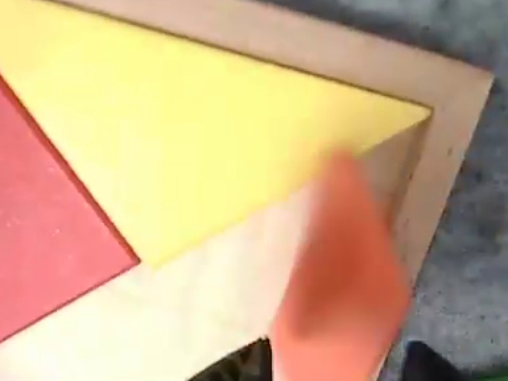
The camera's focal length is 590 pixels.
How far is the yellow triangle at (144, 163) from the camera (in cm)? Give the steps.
Actual size ≈ 4.5 cm
Edges: (124, 236), (180, 38)
Size in the image = √((180 − 124)² + (236 − 38)²) = 206 px
Distance = focal length × actual size / size in the image = 590 × 4.5 / 206 = 12.9 cm
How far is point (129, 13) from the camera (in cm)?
11.6
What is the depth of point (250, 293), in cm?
14.6
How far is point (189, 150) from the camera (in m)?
0.126
